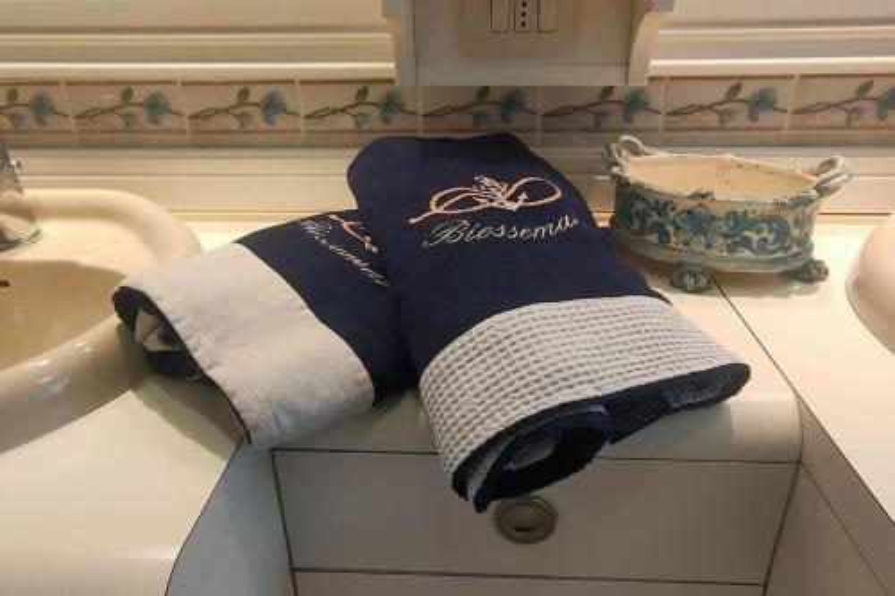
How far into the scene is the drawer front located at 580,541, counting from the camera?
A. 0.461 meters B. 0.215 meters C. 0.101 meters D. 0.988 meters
D
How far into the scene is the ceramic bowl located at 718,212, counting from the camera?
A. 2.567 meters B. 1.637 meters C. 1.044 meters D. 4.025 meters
C
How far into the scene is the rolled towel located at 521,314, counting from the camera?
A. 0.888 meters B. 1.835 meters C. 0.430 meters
A
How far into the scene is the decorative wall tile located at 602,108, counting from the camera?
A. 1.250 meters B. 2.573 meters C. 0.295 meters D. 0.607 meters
A
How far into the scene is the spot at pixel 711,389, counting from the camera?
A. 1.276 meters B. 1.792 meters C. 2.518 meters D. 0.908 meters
D
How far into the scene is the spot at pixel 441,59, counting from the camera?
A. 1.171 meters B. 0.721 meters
A
